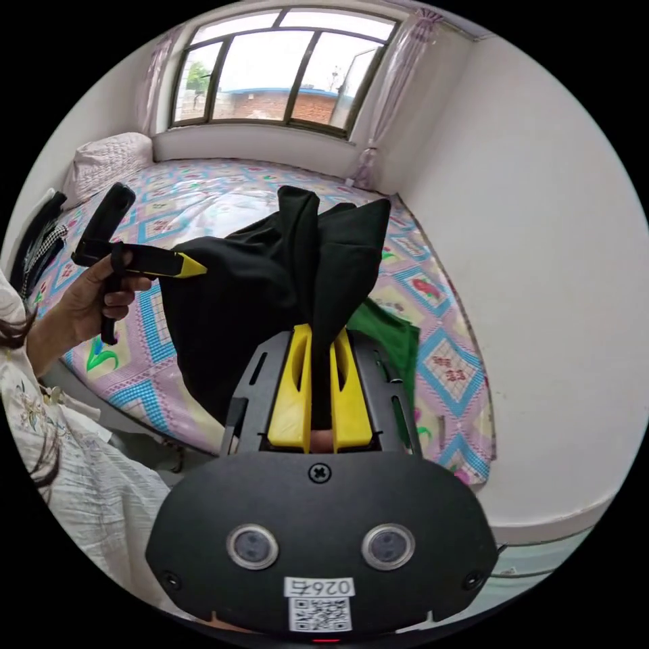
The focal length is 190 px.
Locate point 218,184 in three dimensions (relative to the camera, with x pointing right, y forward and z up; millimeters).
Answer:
(-804, 1067, 1107)

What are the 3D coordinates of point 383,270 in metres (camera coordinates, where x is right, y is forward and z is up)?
(0.297, 0.890, 0.291)

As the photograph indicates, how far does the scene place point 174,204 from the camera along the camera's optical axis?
81.8cm

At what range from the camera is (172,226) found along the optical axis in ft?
2.338

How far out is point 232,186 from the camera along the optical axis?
3.526 ft

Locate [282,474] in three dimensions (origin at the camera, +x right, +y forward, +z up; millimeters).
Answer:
(-20, 73, -68)

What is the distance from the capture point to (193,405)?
39.3cm

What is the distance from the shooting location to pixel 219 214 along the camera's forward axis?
0.847m

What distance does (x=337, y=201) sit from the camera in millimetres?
1300

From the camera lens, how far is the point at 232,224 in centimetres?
81.9

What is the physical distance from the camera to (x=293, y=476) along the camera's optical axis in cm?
7.3

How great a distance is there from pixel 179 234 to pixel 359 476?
1.083m

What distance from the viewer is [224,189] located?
1.032 meters
